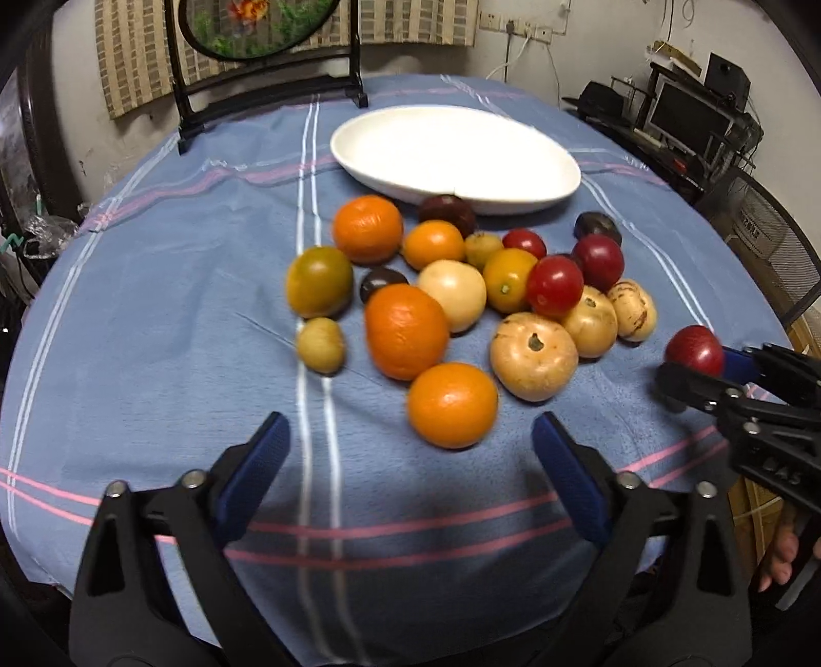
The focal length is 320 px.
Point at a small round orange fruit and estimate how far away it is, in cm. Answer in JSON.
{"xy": [454, 399], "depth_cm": 11.7}
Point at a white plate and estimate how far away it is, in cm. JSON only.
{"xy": [411, 154], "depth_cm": 30.5}
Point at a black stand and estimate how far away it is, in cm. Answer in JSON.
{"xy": [192, 121], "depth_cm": 39.2}
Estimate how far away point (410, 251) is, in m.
0.19
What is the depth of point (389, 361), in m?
0.14
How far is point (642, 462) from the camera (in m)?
0.12
